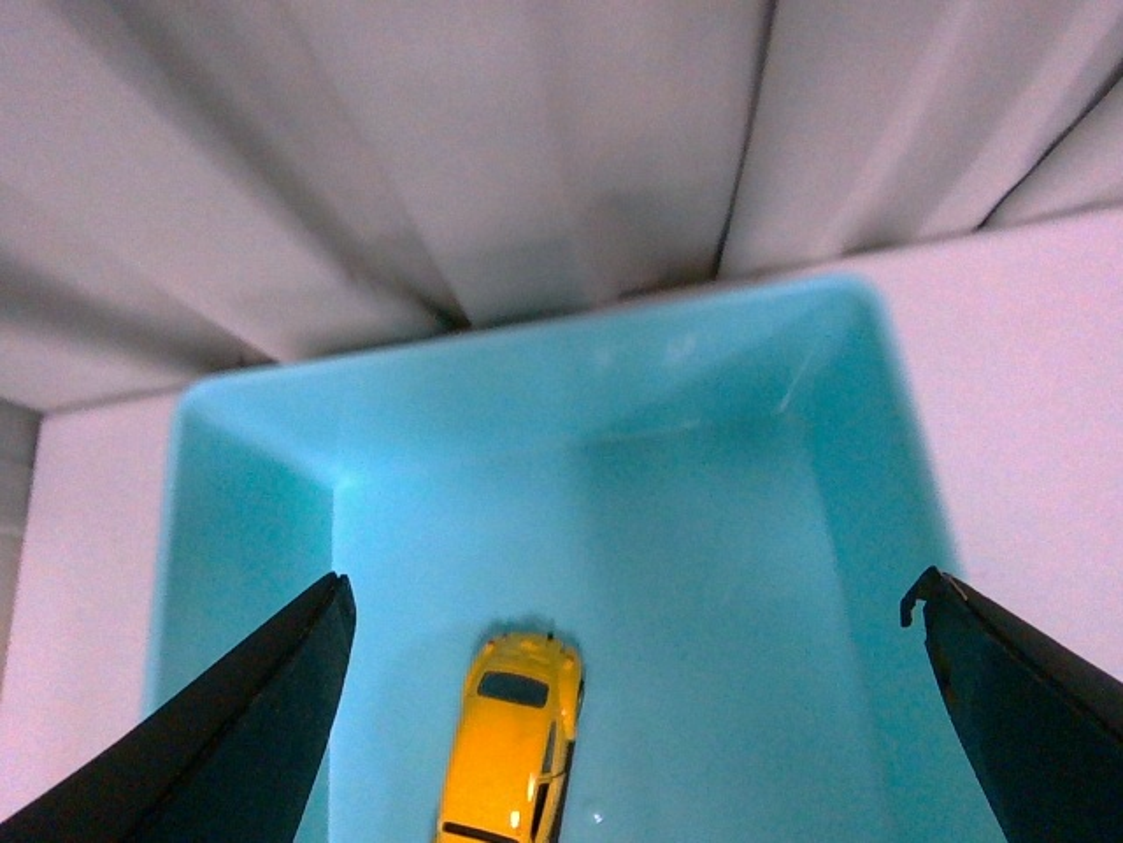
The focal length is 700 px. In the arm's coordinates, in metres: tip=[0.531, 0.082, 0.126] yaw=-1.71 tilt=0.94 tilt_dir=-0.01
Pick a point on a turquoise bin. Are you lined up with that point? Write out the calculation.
Turquoise bin: at (679, 483)
Where the gripper would land if it went straight down: (659, 678)
Gap right in the picture ≈ 0.012 m
Gap up in the picture ≈ 0.080 m
Picture right, in the arm's axes = (cos(yaw), sin(yaw)) = (cos(-1.71), sin(-1.71)) = (-0.139, -0.990)
Picture up, in the arm's axes = (-sin(yaw), cos(yaw)) = (0.990, -0.139)
Move = gap right · picture right + gap up · picture up = 0.012 · (-0.139, -0.990) + 0.080 · (0.990, -0.139) = (0.078, -0.023) m
Target = tip + move = (0.531, 0.082) + (0.078, -0.023) = (0.609, 0.059) m
Distance to move = √(0.078² + (-0.023)²) = 0.081 m
Lined up (within 0.02 m)? 0.081 ≥ 0.02, so no
